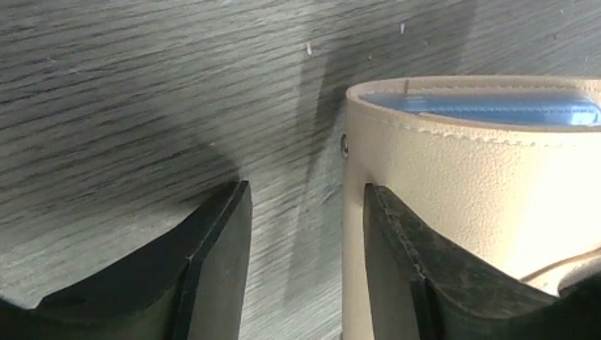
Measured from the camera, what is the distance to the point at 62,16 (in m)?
0.095

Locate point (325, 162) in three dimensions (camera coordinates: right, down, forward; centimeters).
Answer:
(0.8, -0.2, 17.1)

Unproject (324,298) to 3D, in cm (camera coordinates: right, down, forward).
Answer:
(0.9, 4.9, 22.3)

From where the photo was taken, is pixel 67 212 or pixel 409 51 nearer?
pixel 67 212

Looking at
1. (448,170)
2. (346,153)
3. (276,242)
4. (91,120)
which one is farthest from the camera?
(276,242)

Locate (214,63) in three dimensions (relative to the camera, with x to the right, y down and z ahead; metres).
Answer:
(-0.019, -0.023, 0.121)

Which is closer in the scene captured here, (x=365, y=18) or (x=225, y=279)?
(x=225, y=279)

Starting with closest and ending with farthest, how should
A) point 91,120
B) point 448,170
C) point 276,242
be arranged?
point 91,120
point 448,170
point 276,242

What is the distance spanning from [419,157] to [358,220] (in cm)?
2.8

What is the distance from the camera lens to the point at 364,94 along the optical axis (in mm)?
148

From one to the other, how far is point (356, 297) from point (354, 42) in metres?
0.071

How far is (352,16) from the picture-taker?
141 mm

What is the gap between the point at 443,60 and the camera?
0.182 m

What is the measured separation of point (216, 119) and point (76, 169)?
0.107 ft

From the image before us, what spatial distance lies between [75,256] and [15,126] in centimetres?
3.8

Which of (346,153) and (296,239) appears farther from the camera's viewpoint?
(296,239)

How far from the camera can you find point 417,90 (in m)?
0.149

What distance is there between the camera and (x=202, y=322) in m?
0.088

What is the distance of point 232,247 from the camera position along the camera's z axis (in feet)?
0.386

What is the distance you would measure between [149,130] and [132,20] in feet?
0.086

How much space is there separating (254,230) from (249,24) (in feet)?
0.220

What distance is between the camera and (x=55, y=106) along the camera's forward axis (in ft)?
0.341

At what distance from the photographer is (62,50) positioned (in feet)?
0.323
